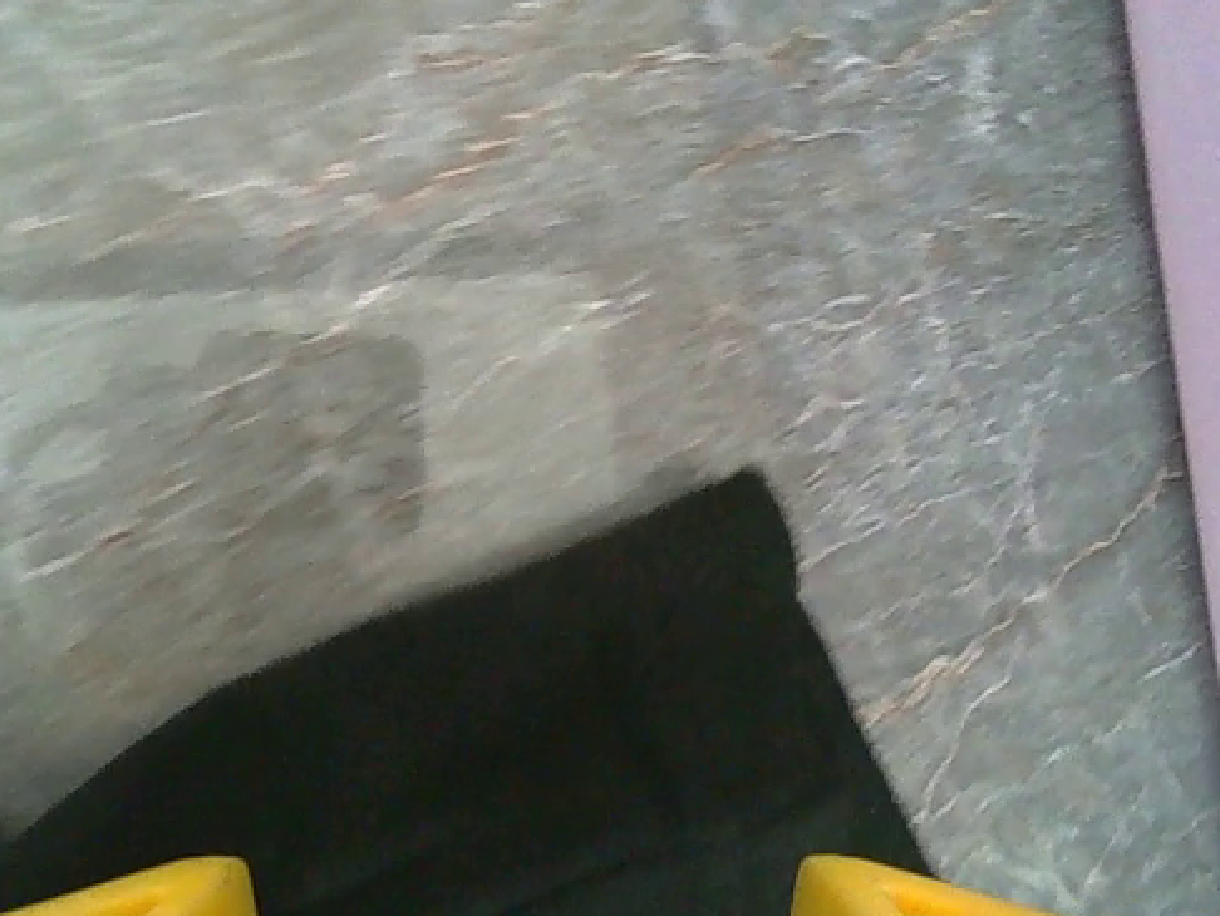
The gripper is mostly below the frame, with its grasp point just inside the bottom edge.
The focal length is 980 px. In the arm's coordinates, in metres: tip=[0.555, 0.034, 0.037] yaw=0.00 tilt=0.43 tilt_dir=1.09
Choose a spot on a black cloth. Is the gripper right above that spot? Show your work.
Black cloth: at (523, 811)
Going straight down, the gripper lands at: (499, 854)
Offset right in the picture ≈ 0.003 m
Offset up in the picture ≈ 0.004 m
Picture right, in the arm's axes = (cos(yaw), sin(yaw)) = (cos(0.00), sin(0.00)) = (1.000, 0.000)
Picture up, in the arm's axes = (-sin(yaw), cos(yaw)) = (0.000, 1.000)
Move = offset right · picture right + offset up · picture up = 0.003 · (1.000, 0.000) + 0.004 · (0.000, 1.000) = (0.003, 0.004) m
Target = tip + move = (0.555, 0.034) + (0.003, 0.004) = (0.558, 0.038) m
Distance to move = √(0.003² + 0.004²) = 0.005 m
Lined up (within 0.02 m)? 0.005 < 0.02, so yes
